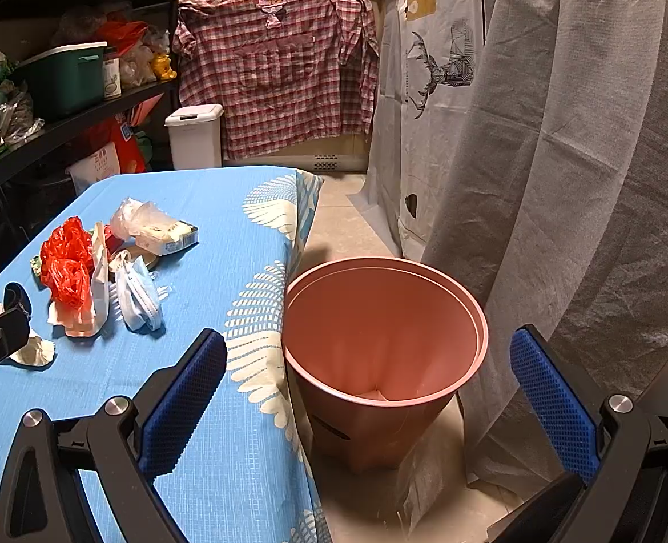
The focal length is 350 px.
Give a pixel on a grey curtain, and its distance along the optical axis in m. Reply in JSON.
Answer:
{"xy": [596, 147], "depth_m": 0.251}

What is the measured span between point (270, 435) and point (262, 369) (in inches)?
2.51

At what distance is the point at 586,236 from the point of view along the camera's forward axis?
275mm

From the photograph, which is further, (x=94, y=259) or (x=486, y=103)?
(x=486, y=103)

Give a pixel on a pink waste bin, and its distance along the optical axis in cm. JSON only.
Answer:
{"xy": [385, 347], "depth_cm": 57.0}

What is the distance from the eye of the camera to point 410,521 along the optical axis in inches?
17.03

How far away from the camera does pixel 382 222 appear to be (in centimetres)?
115.2

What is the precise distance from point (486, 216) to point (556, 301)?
18.9cm

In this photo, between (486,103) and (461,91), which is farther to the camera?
(461,91)

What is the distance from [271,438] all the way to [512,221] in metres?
0.403

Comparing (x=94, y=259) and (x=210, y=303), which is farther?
(x=210, y=303)

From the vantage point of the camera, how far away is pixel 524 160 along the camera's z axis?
39.1 centimetres

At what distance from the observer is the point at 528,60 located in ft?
1.089

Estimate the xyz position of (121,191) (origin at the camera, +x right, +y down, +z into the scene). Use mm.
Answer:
(-434, -148, 604)

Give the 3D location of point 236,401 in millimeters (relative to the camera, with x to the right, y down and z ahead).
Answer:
(-81, 107, 267)

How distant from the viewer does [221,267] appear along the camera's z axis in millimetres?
420

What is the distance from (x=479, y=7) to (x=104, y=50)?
2.956 feet

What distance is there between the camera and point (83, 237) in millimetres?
340

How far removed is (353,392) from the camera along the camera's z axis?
63.0cm
